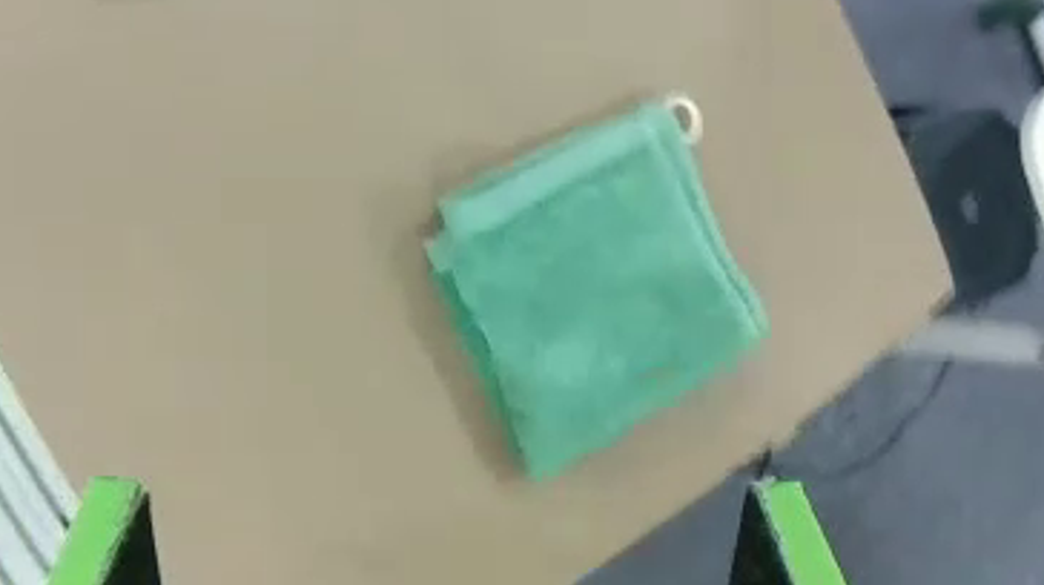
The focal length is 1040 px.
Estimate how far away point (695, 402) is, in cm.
65.5
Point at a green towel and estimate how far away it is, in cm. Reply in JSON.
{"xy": [600, 299], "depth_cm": 60.8}
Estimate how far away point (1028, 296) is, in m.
1.80
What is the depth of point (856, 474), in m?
1.75
